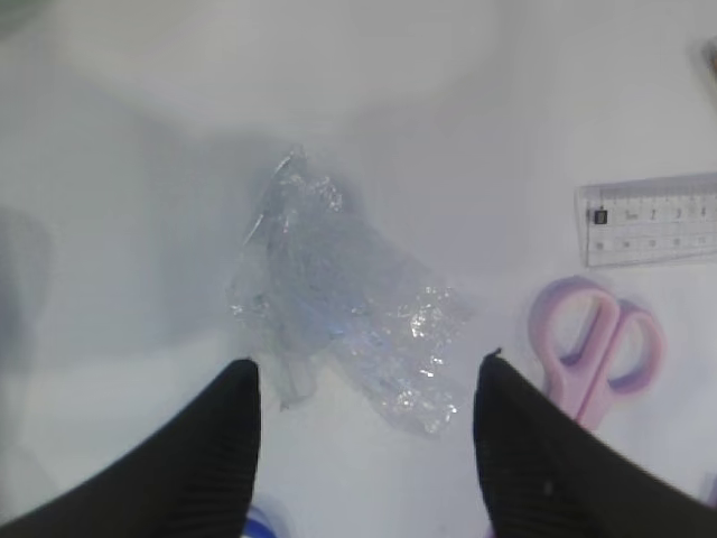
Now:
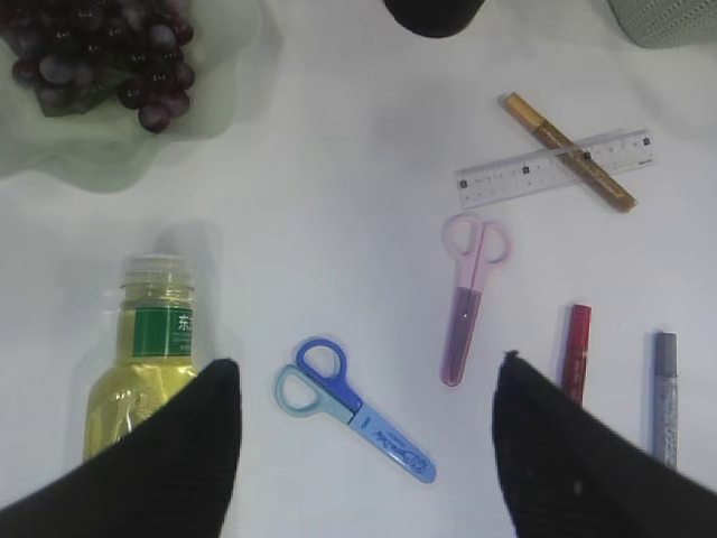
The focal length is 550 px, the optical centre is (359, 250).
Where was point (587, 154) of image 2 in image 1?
out of view
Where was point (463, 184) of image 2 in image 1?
[599, 217]
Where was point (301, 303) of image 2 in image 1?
hidden
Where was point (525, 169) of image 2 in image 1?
out of view
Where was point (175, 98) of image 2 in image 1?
out of view
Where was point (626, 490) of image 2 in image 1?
on the gripper
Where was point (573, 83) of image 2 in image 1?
out of view
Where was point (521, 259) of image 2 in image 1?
[671, 383]
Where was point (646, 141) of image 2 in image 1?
out of view
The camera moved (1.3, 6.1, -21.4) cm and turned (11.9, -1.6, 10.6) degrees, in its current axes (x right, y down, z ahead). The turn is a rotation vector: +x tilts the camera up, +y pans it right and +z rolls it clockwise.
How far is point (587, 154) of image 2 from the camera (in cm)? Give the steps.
In image 1: out of view, so can't triangulate
Depth by eye ≈ 41.9 cm
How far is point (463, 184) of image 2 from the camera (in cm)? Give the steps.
In image 1: (599, 217)
Lens distortion: small
Without the rotation = (599, 217) rotated by (-11.9, 1.6, -10.6) degrees = (618, 286)
Parallax in x = 618 − 463 = 155 px
Pixels from centre = 618 − 359 = 259 px
Depth = (focal length × move right − pixels from centre × move ahead) ÷ parallax = (550 × 1.3 − 259 × (-21.4)) ÷ 155 = (715 − (-5542.6)) ÷ 155 = 6257.6 ÷ 155 = 40.4 cm
